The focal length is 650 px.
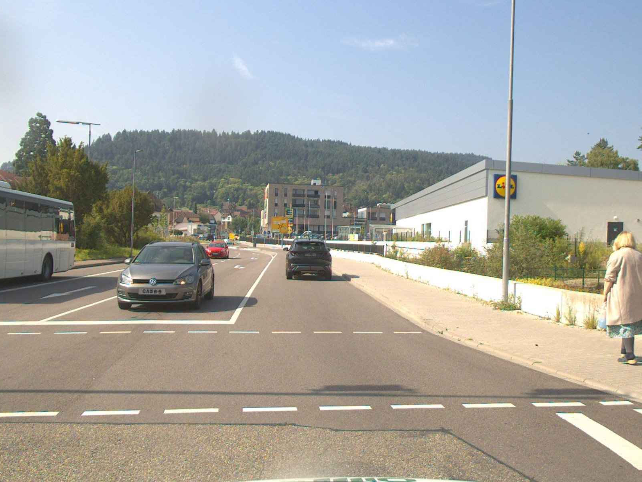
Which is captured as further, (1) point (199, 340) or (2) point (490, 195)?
(2) point (490, 195)

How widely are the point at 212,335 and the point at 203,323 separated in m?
1.65

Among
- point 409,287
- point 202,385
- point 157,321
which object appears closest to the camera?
point 202,385

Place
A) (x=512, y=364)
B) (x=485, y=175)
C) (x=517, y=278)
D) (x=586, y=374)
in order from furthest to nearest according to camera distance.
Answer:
(x=485, y=175) > (x=517, y=278) > (x=512, y=364) > (x=586, y=374)

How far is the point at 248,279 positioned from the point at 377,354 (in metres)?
17.3

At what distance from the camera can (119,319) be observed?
40.7 feet

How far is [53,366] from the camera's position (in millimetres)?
7828

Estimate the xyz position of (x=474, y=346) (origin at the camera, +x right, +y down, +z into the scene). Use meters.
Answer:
(2.27, 1.49, 9.58)

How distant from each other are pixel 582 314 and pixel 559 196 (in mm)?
46704

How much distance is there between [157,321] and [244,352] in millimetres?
3775

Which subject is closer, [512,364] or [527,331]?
[512,364]

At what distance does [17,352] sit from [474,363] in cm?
602

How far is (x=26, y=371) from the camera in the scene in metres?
7.66

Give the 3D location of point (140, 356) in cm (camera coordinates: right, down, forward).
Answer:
(-238, 145, 862)

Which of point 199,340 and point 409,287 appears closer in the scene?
point 199,340

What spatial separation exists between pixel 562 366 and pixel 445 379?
69.7 inches

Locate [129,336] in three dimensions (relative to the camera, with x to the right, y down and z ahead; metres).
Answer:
(-3.00, 1.43, 10.22)

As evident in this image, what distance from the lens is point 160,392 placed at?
655cm

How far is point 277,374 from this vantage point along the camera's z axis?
24.7 ft

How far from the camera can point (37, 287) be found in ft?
69.3

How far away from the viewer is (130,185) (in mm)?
60353

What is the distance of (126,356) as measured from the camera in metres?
8.64

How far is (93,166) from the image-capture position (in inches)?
1822
